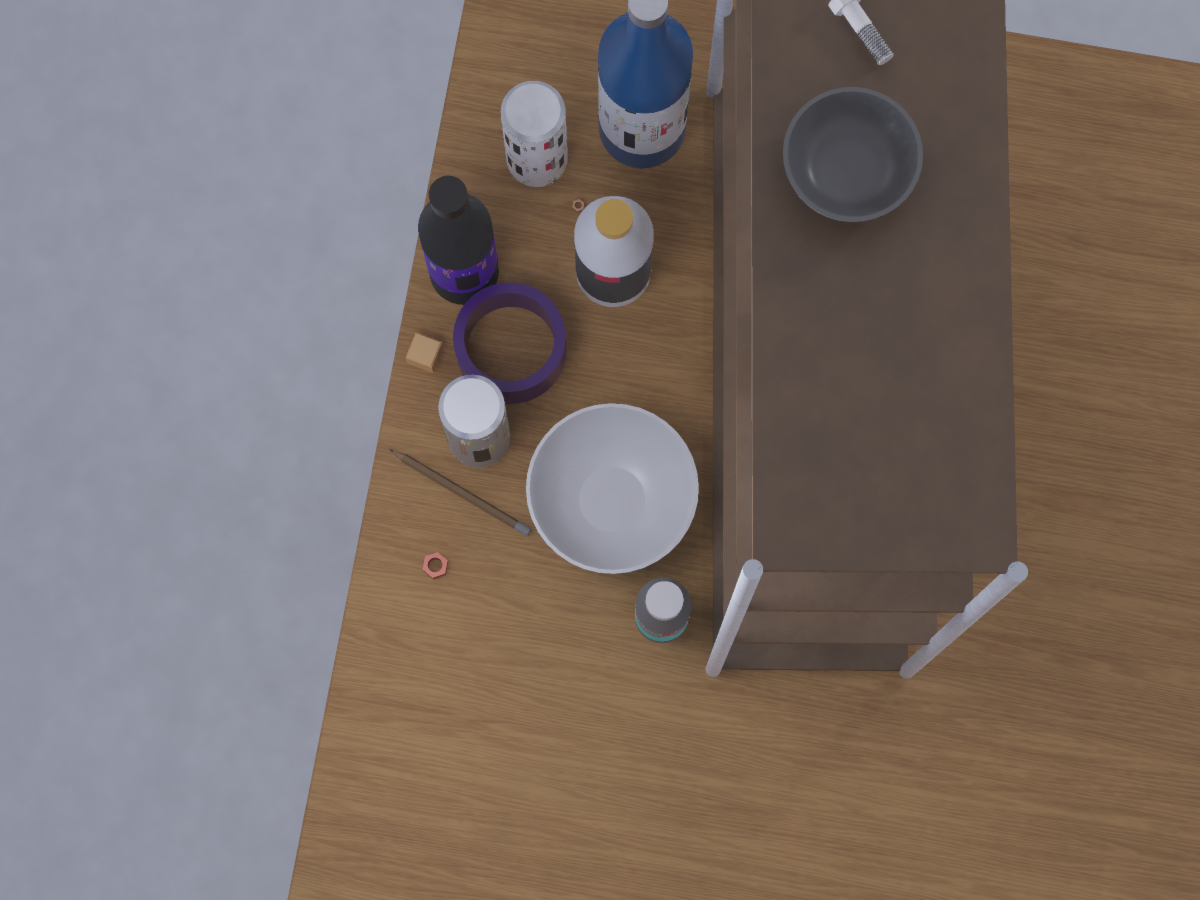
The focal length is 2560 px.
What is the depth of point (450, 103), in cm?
223.8
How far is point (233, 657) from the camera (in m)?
3.085
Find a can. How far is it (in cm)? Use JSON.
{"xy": [475, 420], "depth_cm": 204.8}
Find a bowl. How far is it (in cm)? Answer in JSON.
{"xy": [612, 488], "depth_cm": 216.9}
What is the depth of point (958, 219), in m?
1.611
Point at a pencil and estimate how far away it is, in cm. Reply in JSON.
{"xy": [462, 493], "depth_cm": 216.5}
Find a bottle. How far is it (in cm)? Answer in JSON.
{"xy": [457, 241], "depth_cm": 204.3}
